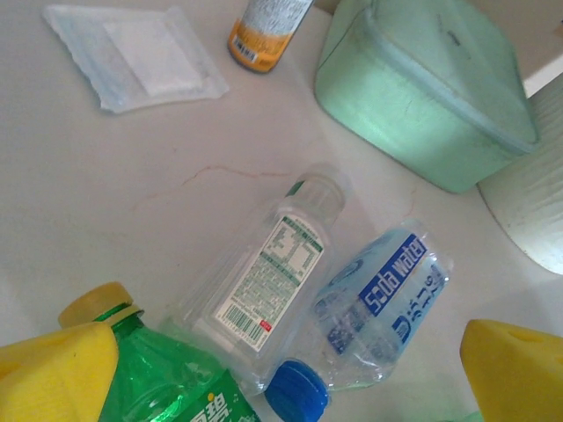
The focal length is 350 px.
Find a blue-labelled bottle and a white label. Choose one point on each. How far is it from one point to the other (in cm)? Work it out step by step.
Blue-labelled bottle: pixel (368, 312), depth ≈ 19.5 cm
White label: pixel (273, 279), depth ≈ 17.3 cm
Difference across the image ≈ 5.8 cm
Depth difference = 19.5 - 17.3 = 2.2 cm
Total distance = √(difference across the image² + depth difference²) = √(5.8² + 2.2²) = 6.2 cm
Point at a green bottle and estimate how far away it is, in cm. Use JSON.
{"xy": [167, 380], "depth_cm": 13.7}
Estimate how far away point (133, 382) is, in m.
0.136
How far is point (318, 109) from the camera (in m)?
0.351
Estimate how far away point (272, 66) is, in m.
0.329
